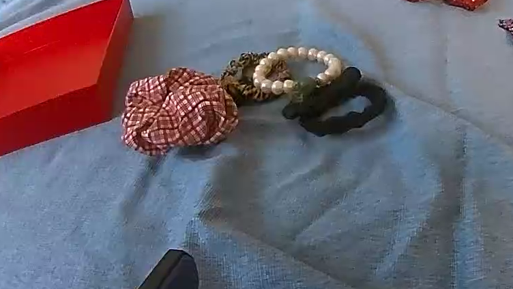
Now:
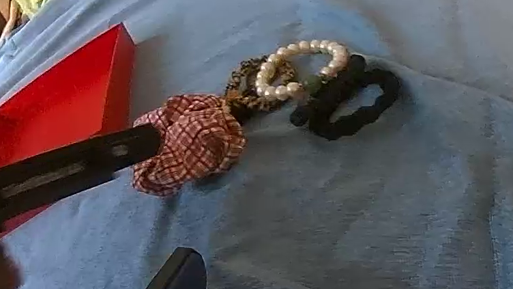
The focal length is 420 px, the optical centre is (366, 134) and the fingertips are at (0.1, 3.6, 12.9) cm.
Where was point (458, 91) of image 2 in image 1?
[438, 115]
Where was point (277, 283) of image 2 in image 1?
[256, 245]
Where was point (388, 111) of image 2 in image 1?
[373, 120]
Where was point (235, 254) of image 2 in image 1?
[216, 216]
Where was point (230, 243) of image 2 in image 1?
[212, 206]
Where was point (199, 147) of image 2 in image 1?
[197, 116]
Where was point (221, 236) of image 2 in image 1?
[204, 199]
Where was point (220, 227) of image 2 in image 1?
[204, 191]
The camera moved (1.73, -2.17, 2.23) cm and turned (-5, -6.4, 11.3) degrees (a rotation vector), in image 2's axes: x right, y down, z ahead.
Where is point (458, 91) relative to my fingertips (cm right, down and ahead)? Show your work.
Match in image 1: (438, 115)
Lens distortion: small
Without the rotation = (438, 115) rotated by (5, 6.4, -11.3) degrees = (479, 58)
Shift in y = 58 − 91 = -33 px
Pixels from centre = 58 − 134 = -76 px
Depth = (focal length × move down − pixels from centre × move ahead) ÷ shift = (420 × (-2.17) − (-76) × 2.23) ÷ (-33) = (-911.4 − (-169.48)) ÷ (-33) = -741.92 ÷ (-33) = 22.5 cm
Right of the camera = (x − centre x) × depth ÷ focal length = (458 − 366) × 22.5 ÷ 420 = 4.9 cm
Down from the camera = (y − centre y) × depth ÷ focal length = (91 − 134) × 22.5 ÷ 420 = -2.3 cm
Offset = (right, down, depth) − fingertips = (4.9, -2.3, 22.5) − (0.1, 3.6, 12.9) = (4.8, -5.9, 9.6) cm
Is that point where the fingertips would close? no
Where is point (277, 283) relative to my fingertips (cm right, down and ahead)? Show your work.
Match in image 1: (256, 245)
Lens distortion: noticeable, but triangulation still works here
Without the rotation = (256, 245) rotated by (5, 6.4, -11.3) degrees = (326, 219)
Shift in y = 219 − 283 = -64 px
Pixels from centre = 219 − 134 = 85 px
Depth = (focal length × move down − pixels from centre × move ahead) ÷ shift = (420 × (-2.17) − 85 × 2.23) ÷ (-64) = (-911.4 − 189.55) ÷ (-64) = -1100.95 ÷ (-64) = 17.2 cm
Right of the camera ≈ -3.8 cm
Down from the camera ≈ 6.4 cm
Offset = (right, down, depth) − fingertips = (-3.8, 6.4, 17.2) − (0.1, 3.6, 12.9) = (-3.9, 2.8, 4.3) cm
Is that point where the fingertips would close? no
